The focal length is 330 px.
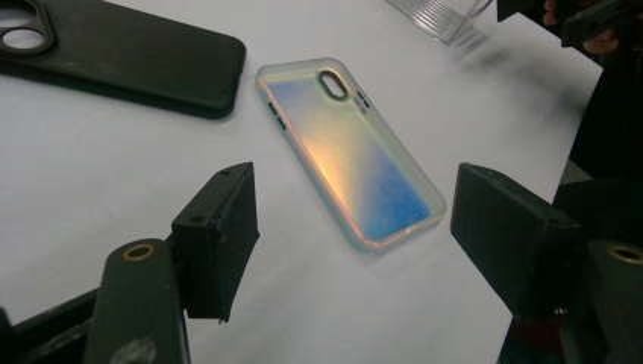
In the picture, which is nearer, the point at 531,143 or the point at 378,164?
the point at 378,164

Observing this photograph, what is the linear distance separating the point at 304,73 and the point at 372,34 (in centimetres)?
10.9

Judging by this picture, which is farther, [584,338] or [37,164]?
[37,164]

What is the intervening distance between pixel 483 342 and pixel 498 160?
154 millimetres

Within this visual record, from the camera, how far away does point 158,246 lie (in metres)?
0.07

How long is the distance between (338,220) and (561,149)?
257mm

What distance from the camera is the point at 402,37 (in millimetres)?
337

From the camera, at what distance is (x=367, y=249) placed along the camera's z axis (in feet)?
0.61

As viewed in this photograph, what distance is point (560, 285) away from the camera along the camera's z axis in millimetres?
73

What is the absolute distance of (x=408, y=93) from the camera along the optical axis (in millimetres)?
285

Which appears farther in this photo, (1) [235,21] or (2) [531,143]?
(2) [531,143]

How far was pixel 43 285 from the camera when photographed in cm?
13.2

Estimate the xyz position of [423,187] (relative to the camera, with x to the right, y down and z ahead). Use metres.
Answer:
(0.071, 0.003, 0.228)

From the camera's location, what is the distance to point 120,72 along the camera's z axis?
0.622ft

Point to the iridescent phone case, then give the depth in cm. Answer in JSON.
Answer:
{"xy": [349, 149], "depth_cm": 22.6}

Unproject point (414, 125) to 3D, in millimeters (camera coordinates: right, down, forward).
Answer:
(74, -46, 263)

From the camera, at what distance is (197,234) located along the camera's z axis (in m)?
0.07

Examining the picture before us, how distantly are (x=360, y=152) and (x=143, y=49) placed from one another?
6.04 inches
